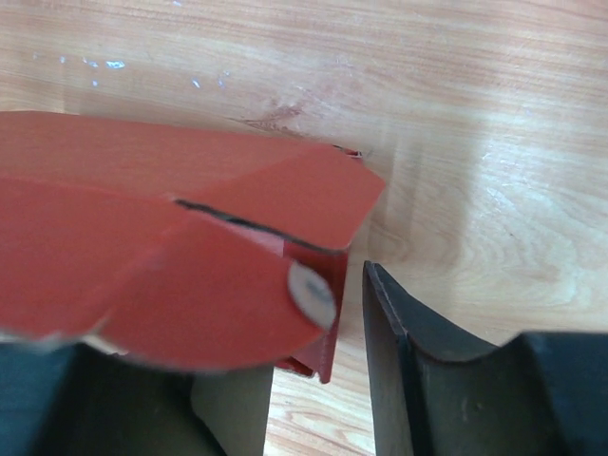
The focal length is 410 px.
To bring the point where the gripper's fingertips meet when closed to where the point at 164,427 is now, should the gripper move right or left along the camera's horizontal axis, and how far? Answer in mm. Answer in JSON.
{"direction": "left", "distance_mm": 18}

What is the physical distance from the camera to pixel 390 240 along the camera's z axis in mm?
152

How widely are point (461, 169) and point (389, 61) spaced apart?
0.044 meters

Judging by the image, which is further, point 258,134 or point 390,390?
point 258,134

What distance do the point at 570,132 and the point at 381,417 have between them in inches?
4.09

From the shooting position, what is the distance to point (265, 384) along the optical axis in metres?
0.117

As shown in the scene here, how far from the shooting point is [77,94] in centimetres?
17.9

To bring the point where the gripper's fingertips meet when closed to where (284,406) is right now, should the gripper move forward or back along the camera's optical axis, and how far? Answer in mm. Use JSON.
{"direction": "forward", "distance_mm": 37}

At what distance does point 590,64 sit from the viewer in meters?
0.118

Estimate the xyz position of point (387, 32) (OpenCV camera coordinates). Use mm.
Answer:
(28, -65, 134)

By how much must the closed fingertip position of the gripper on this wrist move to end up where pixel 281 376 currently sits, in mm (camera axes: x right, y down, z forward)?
(-10, 49, 33)

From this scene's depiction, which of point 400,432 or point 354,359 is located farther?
point 354,359

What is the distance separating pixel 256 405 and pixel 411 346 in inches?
1.82

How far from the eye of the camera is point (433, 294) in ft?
0.497

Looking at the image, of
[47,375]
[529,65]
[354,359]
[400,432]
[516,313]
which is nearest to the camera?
[47,375]

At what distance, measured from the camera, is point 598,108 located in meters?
0.120

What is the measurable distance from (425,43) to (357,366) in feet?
0.411

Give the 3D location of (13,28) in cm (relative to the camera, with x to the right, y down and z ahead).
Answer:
(-12.6, -8.6, 18.0)

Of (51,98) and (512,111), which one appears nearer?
(512,111)

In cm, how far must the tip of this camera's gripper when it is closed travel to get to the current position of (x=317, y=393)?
6.3

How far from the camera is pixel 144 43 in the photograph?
0.533 feet

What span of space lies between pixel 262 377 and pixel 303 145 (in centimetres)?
7.5

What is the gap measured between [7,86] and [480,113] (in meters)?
0.204

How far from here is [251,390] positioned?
9.5 centimetres

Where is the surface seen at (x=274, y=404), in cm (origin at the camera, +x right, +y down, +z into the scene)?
(-1.4, 8.1, 18.8)

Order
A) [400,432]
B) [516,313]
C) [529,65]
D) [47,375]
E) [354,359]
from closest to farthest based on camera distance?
1. [47,375]
2. [400,432]
3. [529,65]
4. [516,313]
5. [354,359]

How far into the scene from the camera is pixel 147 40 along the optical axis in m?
0.162
